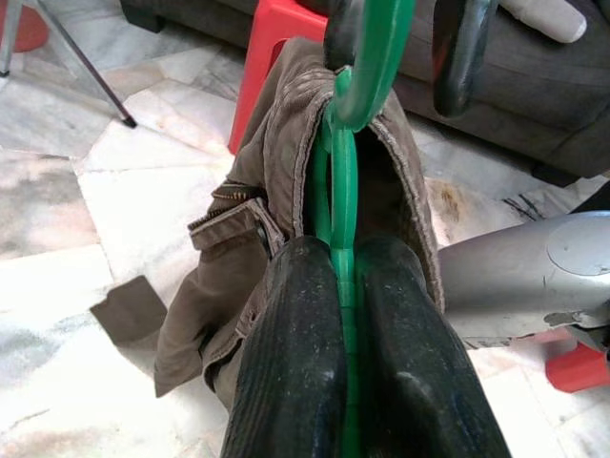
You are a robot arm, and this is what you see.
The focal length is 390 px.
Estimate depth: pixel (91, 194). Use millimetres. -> 944 millimetres.
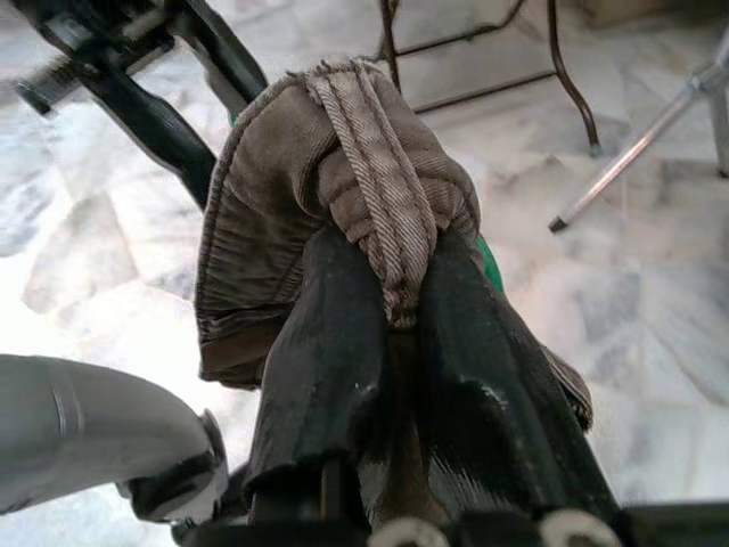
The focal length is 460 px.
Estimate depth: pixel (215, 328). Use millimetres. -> 123 millimetres.
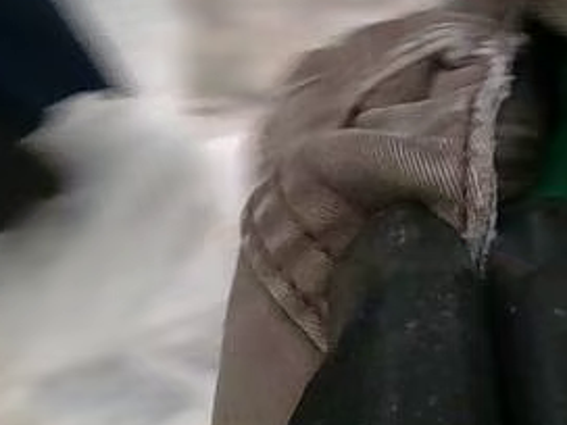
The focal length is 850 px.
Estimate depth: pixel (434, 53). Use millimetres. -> 111 millimetres.
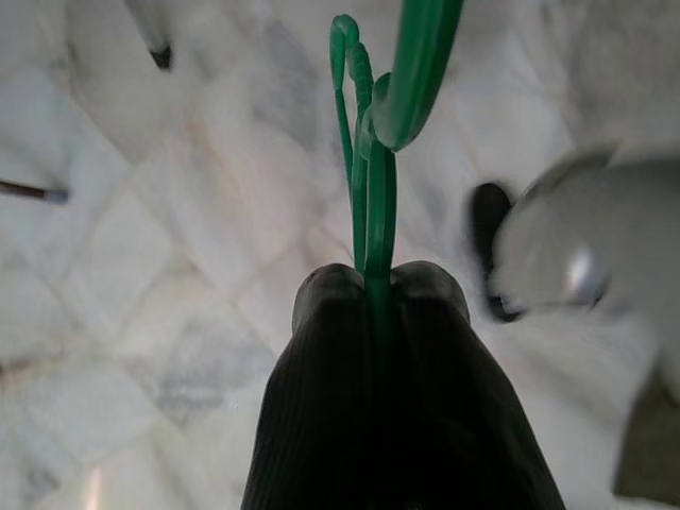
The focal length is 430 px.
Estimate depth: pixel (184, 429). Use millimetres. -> 762 millimetres.
